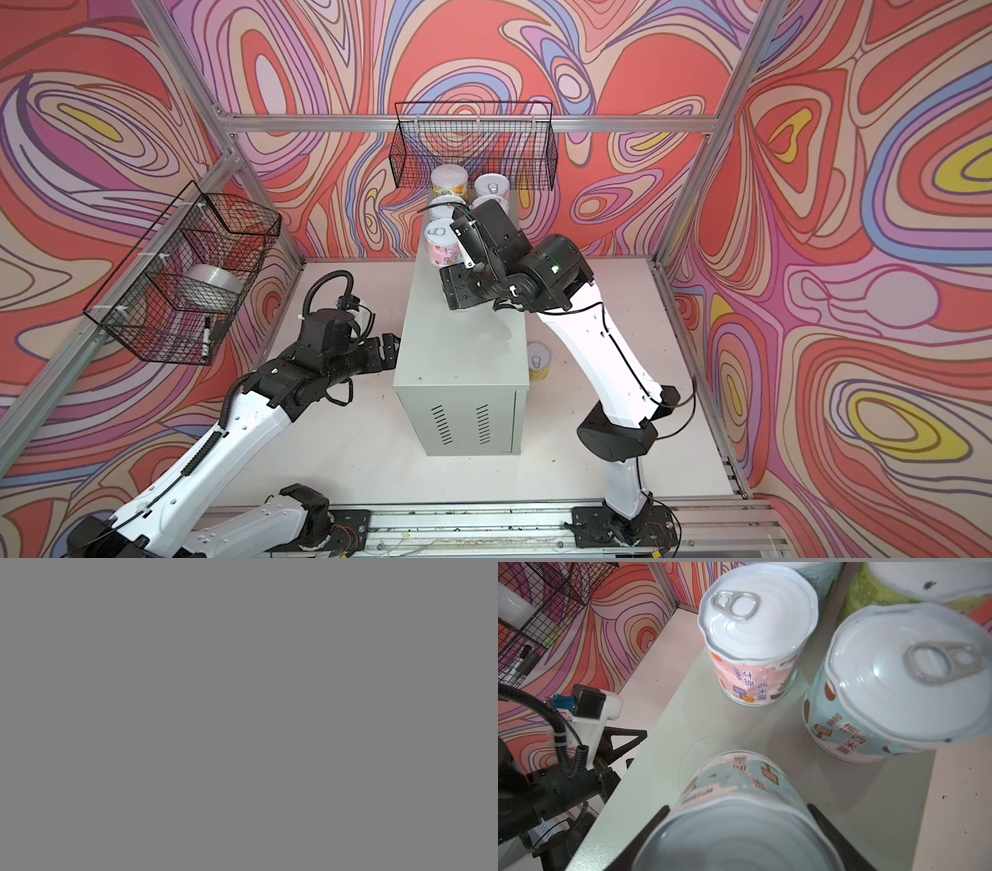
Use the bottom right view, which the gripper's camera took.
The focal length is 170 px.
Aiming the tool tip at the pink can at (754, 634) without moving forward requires 0.014 m right and 0.081 m up.
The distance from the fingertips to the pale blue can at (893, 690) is 0.100 m.
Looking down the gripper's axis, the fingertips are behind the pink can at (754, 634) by 0.053 m.
